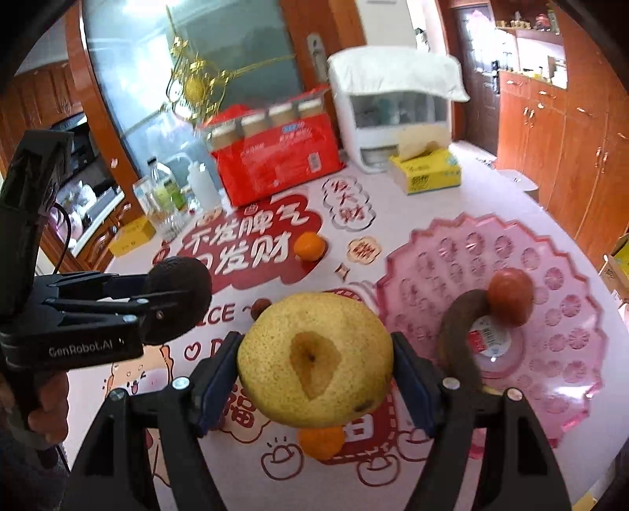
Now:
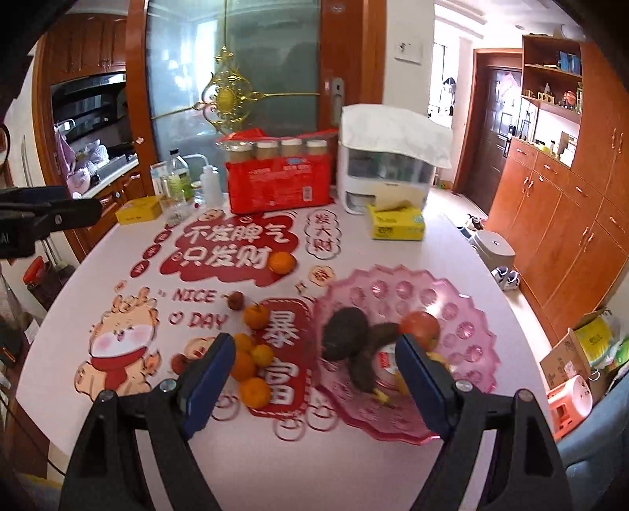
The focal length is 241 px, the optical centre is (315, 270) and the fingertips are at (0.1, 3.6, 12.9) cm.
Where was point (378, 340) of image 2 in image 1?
[469, 317]
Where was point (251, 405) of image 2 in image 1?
[320, 453]
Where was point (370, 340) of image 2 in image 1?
[458, 318]
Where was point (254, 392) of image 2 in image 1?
[321, 436]
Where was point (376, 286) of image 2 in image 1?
[442, 247]
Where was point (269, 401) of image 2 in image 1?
[343, 441]
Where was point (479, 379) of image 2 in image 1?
[587, 337]
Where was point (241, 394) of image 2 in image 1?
[303, 442]
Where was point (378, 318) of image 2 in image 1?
[454, 288]
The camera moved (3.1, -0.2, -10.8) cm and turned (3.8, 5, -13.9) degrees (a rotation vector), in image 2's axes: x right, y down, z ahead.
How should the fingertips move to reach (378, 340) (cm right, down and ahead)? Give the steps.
In image 1: (469, 317)
Lens distortion: too large to triangulate
Estimated depth: about 32.0 cm
Right of the camera: about 8.9 cm
Down from the camera: about 9.9 cm
Offset = (right, down, depth) - fingertips = (8.9, 9.9, 32.0) - (0.1, 3.6, 12.9) = (8.8, 6.3, 19.1) cm
Between the fingers? no
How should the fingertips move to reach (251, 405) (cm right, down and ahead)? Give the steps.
In image 1: (320, 453)
Lens distortion: too large to triangulate
Estimated depth: about 25.7 cm
Right of the camera: about -7.9 cm
Down from the camera: about 16.7 cm
Offset = (right, down, depth) - fingertips = (-7.9, 16.7, 25.7) - (0.1, 3.6, 12.9) = (-8.0, 13.1, 12.8) cm
Between the fingers? no
